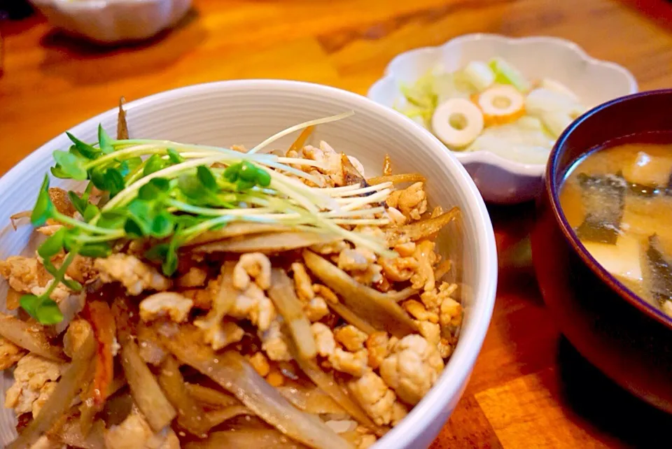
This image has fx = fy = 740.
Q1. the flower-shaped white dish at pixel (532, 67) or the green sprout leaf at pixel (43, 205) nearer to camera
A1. The green sprout leaf

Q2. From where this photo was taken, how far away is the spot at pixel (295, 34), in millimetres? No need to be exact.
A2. Around 359 mm

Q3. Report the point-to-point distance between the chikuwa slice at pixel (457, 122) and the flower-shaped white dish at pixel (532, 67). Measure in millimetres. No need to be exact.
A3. Around 59 mm

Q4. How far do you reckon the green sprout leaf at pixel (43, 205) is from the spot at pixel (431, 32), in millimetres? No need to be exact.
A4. Around 227 mm

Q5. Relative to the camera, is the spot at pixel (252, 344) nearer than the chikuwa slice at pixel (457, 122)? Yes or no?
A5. Yes

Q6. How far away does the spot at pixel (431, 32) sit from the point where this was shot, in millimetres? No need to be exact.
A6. Around 364 mm

